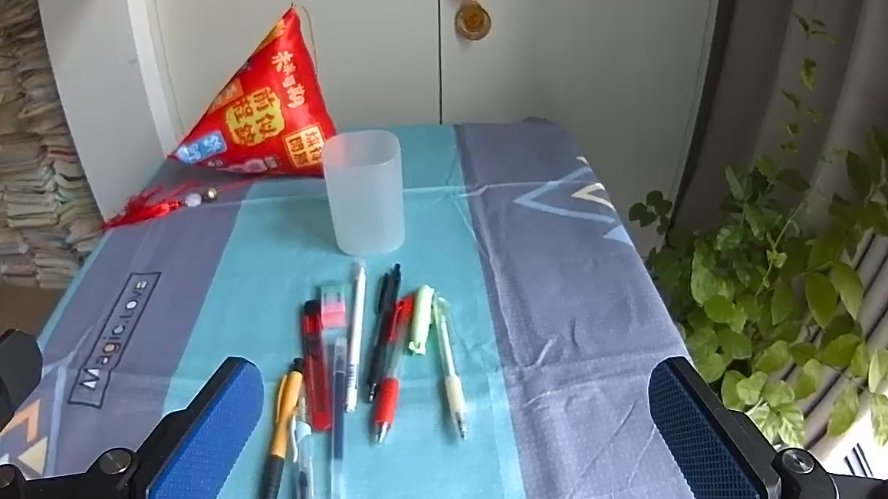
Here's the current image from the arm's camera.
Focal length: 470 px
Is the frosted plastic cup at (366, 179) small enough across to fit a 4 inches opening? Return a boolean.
True
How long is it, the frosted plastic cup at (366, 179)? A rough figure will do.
5 inches
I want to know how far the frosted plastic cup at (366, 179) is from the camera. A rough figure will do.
15 inches
